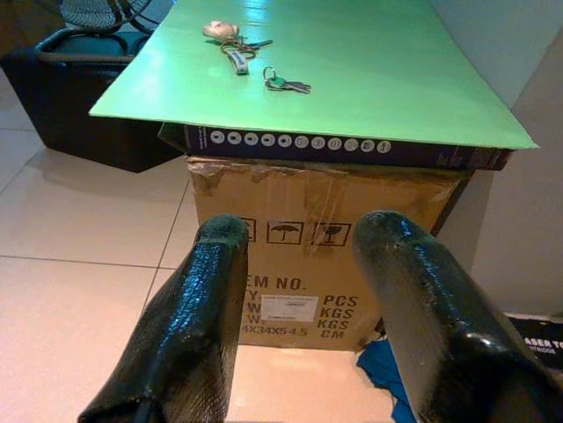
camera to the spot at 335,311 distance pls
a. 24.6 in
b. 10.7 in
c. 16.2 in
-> a
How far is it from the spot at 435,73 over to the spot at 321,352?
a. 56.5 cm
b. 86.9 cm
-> a
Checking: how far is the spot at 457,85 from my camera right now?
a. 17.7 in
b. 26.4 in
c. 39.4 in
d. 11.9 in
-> a
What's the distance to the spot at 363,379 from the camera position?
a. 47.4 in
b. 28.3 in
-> b
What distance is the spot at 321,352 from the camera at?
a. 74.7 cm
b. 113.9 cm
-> a
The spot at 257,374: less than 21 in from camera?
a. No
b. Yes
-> a
